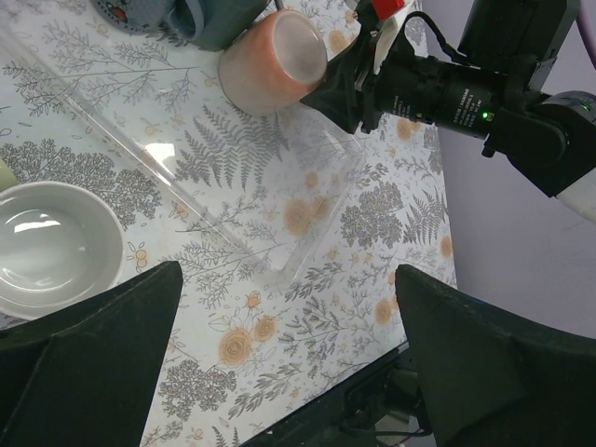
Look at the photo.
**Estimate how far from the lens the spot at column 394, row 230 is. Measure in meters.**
0.589 meters

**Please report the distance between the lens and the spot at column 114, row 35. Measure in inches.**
13.2 inches

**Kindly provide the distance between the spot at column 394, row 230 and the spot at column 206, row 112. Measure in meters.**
0.350 meters

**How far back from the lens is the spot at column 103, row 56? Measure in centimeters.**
32.9 centimeters

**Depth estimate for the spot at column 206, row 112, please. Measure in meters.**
0.391 meters

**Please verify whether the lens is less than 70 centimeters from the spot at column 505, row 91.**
yep

